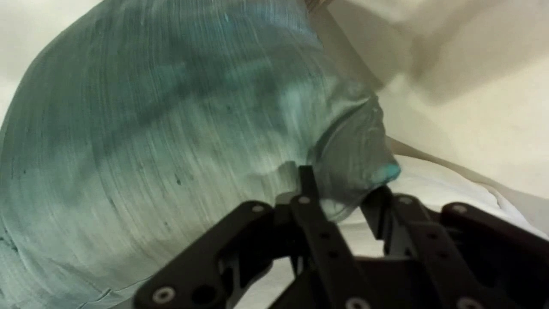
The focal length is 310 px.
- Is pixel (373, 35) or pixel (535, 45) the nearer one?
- Pixel (535, 45).
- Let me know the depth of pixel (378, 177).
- Approximately 0.147 m.
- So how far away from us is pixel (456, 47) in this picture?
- Approximately 0.296 m.
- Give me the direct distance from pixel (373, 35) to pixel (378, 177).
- Approximately 0.244 m.
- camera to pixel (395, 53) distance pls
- Approximately 0.335 m.
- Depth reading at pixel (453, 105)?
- Approximately 0.329 m.
